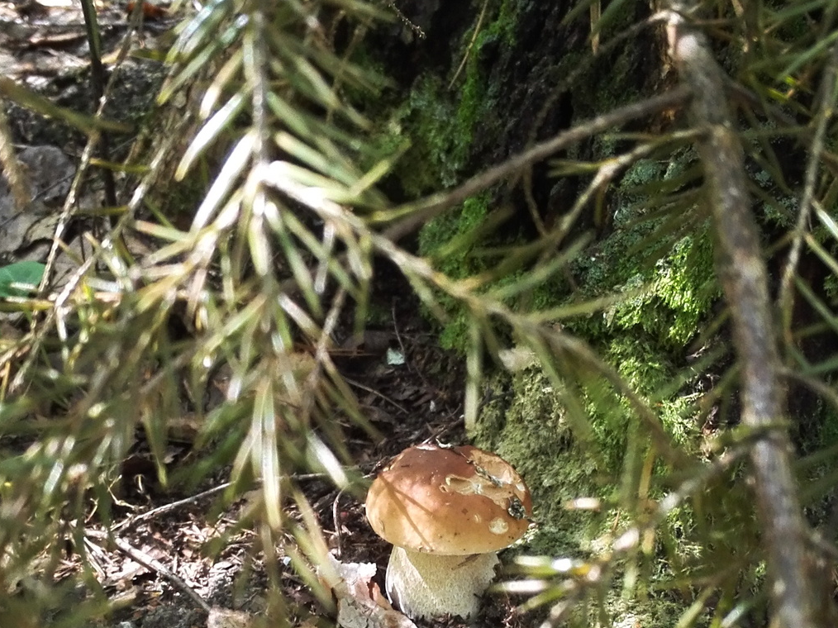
Work out how far the porcini mushroom @ x=446, y=526 is from the camera's viewpoint. A rough figure will do. Say it as you would aloud. Fifty-one centimetres
Before I pick it up, is the porcini mushroom @ x=446, y=526 wider than 2 centimetres? Yes
Work out how far the porcini mushroom @ x=446, y=526 is from the white mushroom stem @ x=437, y=582. A rough figure will do. Say it as you would aloud. Four centimetres
